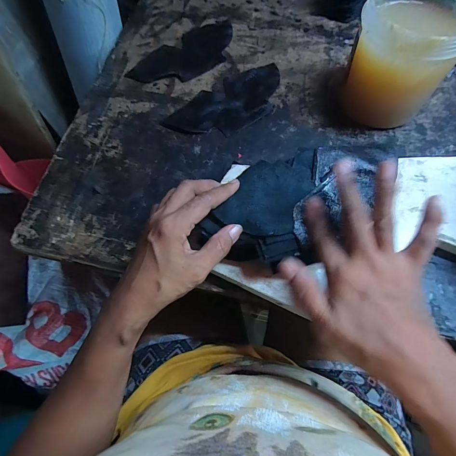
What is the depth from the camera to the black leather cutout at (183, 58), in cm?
46.9
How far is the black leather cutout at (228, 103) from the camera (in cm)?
42.1
